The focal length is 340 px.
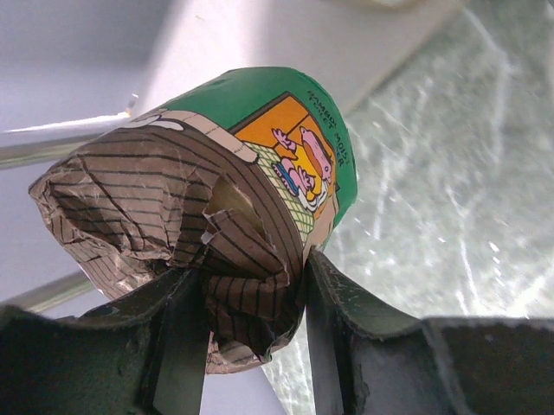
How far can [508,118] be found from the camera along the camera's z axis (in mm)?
239

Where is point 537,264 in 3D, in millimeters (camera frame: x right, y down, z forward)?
(198, 41, 254)

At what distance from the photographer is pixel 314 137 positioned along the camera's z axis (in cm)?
14.4

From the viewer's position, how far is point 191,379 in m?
0.103

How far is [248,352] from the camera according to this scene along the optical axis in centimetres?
12.4

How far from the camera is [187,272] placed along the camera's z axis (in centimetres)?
11.4

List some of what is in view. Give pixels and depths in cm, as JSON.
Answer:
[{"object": "green-wrapped paper towel roll", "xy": [260, 130], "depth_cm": 12.7}]

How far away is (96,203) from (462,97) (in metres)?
0.258

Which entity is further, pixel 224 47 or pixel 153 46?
pixel 153 46

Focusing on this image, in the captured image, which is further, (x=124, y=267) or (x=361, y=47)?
(x=361, y=47)

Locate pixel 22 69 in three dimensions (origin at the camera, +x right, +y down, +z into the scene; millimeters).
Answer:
(-303, -168, 401)

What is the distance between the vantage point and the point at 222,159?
0.110m

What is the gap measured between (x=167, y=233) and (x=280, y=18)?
0.730 feet

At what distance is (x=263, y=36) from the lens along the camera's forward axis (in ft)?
0.917

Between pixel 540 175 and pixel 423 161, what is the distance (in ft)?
0.265

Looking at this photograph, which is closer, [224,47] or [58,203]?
[58,203]

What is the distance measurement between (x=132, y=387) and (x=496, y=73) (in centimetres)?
28.1

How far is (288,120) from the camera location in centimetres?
13.7
